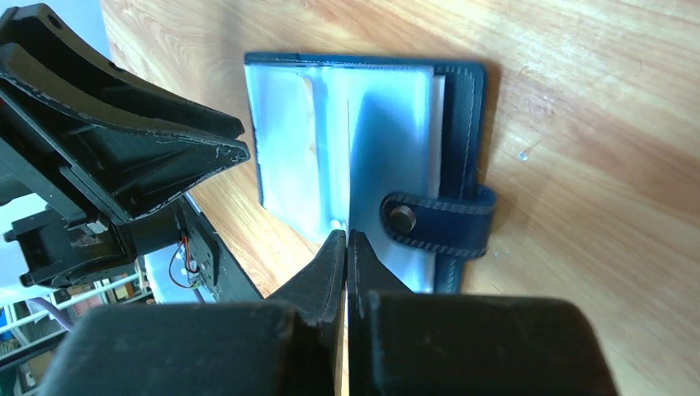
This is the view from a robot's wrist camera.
[request] Give me the difference in range between the surface at 209,35 and the surface at 653,327, the first being farther. A rough figure will do. Tell me briefly.
[reply] Something like 154 mm.
[request] Give the 3D distance separating the surface at 565,117 and the surface at 484,251. A rough figure will do. Tell me briefly.
[reply] 53 mm
[request] What's the camera's distance to the surface at 128,110? A rough figure will do. Tell me briefly.
[reply] 202 mm.
[request] Judging from the image, how far is the surface at 24,269 from the surface at 209,35? A rough figure will do. Tell me briefly.
[reply] Approximately 281 mm.
[request] In this picture, how far from the camera is the surface at 24,269? A rough figure will do. Tell me briefly.
[reply] Looks like 327 mm.
[request] Tell me how far into the scene the surface at 565,117 sits, measured from the camera. A rough figure will do. Tell me briefly.
[reply] Looks like 102 mm.
[request] Is the surface at 484,251 or the surface at 180,176 the nearer one? Tell me briefly.
[reply] The surface at 484,251, by the look of it.
